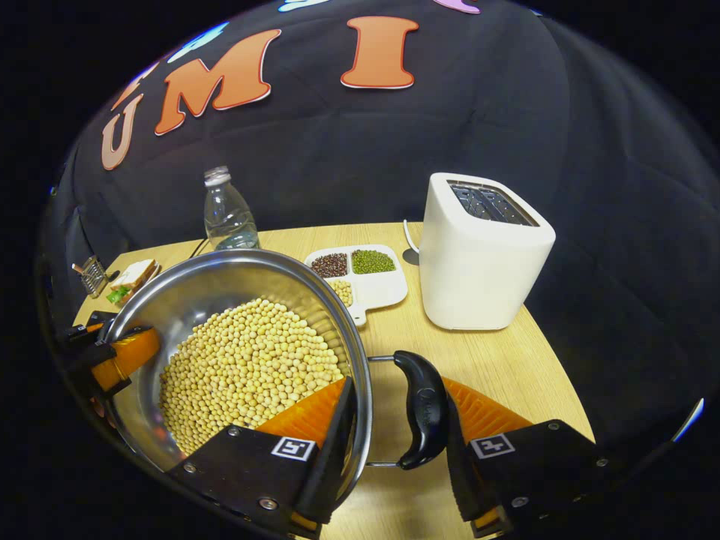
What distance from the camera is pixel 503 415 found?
70 millimetres

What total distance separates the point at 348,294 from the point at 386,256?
0.097 m

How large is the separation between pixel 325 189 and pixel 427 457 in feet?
1.809

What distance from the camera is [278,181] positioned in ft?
1.653

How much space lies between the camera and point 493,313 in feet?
0.691

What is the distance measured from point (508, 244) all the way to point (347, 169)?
42.7 centimetres

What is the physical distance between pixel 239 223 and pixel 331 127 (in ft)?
1.172

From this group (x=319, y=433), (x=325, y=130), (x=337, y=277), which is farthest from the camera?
(x=325, y=130)

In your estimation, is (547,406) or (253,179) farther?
(253,179)

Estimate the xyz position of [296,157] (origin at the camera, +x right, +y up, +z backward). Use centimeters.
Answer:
(-14.0, 27.6, -47.3)

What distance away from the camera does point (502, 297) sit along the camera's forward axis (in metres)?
0.196

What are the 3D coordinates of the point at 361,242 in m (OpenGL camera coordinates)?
(0.002, 0.052, -0.409)

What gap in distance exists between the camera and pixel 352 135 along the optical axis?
44.6 centimetres

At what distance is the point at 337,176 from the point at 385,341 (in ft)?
1.369

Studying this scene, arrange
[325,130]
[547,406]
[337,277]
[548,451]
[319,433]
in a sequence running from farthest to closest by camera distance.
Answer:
[325,130], [337,277], [547,406], [319,433], [548,451]

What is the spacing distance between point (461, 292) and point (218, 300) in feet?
0.752

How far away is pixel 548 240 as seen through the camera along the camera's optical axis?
6.05 inches

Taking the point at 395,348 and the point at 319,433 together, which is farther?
the point at 395,348

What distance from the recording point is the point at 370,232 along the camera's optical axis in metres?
0.439

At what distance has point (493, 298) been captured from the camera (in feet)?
0.655

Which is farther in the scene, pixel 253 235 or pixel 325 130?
pixel 325 130

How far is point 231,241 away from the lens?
22.0 cm

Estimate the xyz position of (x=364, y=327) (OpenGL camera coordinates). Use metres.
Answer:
(0.004, -0.070, -0.261)
